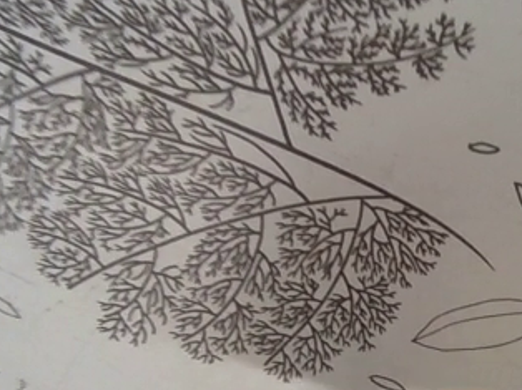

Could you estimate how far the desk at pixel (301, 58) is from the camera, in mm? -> Approximately 87mm.
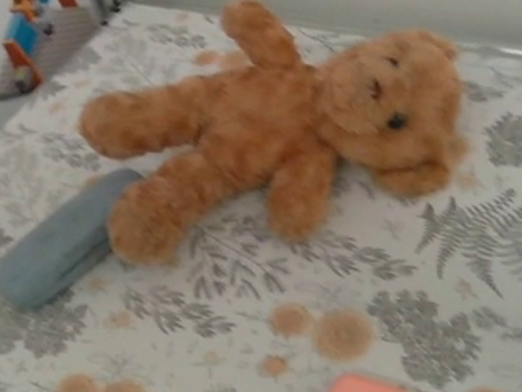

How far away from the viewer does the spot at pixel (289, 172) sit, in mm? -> 522mm or so.
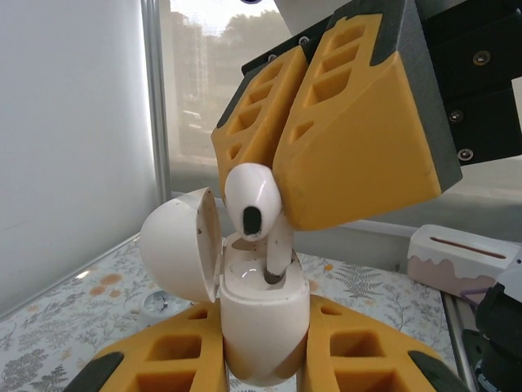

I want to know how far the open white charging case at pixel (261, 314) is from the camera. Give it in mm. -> 63mm, roughly.
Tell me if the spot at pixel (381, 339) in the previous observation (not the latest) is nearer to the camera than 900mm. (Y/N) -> Y
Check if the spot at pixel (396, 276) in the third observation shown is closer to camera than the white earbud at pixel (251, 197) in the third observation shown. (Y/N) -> N
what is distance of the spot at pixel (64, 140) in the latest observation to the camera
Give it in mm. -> Its depth is about 668mm.
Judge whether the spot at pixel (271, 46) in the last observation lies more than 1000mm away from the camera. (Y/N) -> N
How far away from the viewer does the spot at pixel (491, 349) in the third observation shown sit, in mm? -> 419mm or so.
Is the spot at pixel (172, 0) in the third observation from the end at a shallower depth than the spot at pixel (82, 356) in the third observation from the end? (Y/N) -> Y
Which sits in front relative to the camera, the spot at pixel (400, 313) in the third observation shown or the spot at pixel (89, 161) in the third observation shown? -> That's the spot at pixel (400, 313) in the third observation shown.
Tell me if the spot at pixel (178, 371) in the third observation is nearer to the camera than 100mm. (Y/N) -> Y
